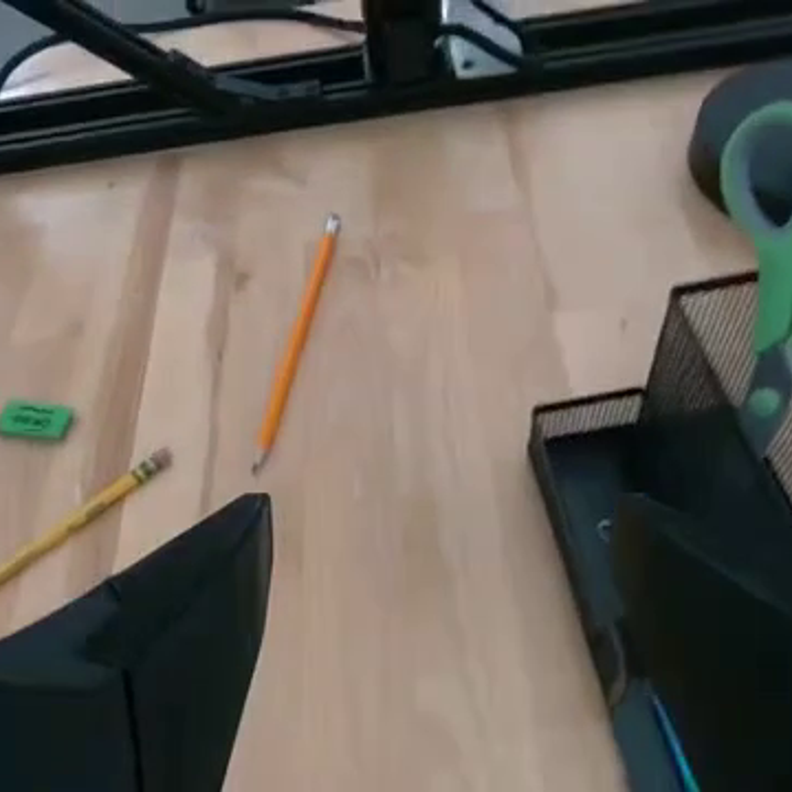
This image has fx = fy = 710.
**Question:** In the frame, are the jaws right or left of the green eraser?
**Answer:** Right.

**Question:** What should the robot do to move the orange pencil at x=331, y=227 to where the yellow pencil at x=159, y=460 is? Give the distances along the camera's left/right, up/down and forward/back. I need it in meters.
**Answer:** Left 0.085 metres, down 0.142 metres, back 0.085 metres.

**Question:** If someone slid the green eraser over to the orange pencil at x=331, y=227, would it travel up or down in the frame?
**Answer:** Up.

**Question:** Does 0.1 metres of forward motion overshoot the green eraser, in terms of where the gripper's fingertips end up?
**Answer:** Nope.

